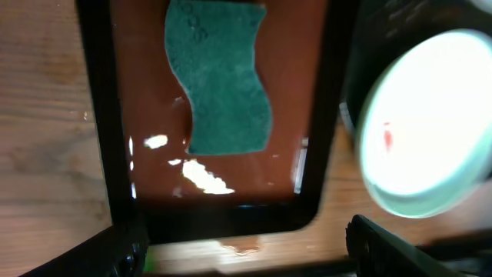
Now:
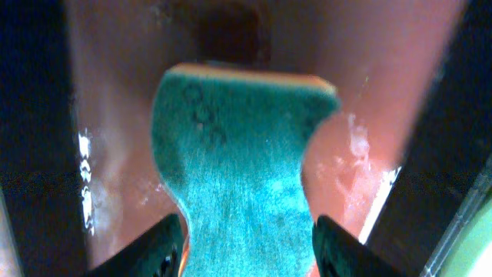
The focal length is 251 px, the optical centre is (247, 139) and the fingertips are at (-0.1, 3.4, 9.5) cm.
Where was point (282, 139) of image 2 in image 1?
[236, 33]
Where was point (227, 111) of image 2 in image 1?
[206, 17]
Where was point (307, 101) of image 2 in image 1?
[248, 10]
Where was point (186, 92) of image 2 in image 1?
[183, 8]
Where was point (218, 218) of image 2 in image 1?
[209, 94]
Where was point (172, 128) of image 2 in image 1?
[177, 31]
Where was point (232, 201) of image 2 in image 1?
[215, 78]
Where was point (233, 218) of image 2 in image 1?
[218, 90]
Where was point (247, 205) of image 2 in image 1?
[225, 80]
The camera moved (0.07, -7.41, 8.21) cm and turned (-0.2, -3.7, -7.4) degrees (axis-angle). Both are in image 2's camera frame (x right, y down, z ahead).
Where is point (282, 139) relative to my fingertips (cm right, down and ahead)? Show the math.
Same point in image 1: (236, 33)
Lens distortion: small
Corrected for the turn = (236, 33) rotated by (0.2, 3.7, 7.4) degrees = (266, 32)
Disparity in y = 32 - 139 = -107 px
Pixels from centre = 32 - 139 = -107 px
Depth = (focal length × move down - pixels from centre × move ahead) / disparity = (251 × (-7.41) - (-107) × 8.21) / (-107) = (-1859.91 - (-878.47)) / (-107) = -981.44 / (-107) = 9.2 cm
Right of the camera = (x - centre x) × depth / focal length = (282 - 247) × 9.2 / 251 = 1.3 cm
Down from the camera = (y - centre y) × depth / focal length = (139 - 139) × 9.2 / 251 = 0.0 cm
From the fingertips = (right, down, depth) - fingertips = (1.3, 0.0, 9.2) - (-0.1, 3.4, 9.5) = (1.4, -3.4, -0.3) cm
Between the fingers? no
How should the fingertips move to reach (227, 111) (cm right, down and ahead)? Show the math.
Same point in image 1: (206, 17)
Lens distortion: small
Corrected for the turn = (206, 17) rotated by (0.2, 3.7, 7.4) degrees = (238, 13)
Disparity in y = 13 - 111 = -98 px
Pixels from centre = 13 - 139 = -126 px
Depth = (focal length × move down - pixels from centre × move ahead) / disparity = (251 × (-7.41) - (-126) × 8.21) / (-98) = (-1859.91 - (-1034.46)) / (-98) = -825.45 / (-98) = 8.4 cm
Right of the camera = (x - centre x) × depth / focal length = (227 - 247) × 8.4 / 251 = -0.7 cm
Down from the camera = (y - centre y) × depth / focal length = (111 - 139) × 8.4 / 251 = -0.9 cm
From the fingertips = (right, down, depth) - fingertips = (-0.7, -0.9, 8.4) - (-0.1, 3.4, 9.5) = (-0.6, -4.3, -1.1) cm
Between the fingers? no
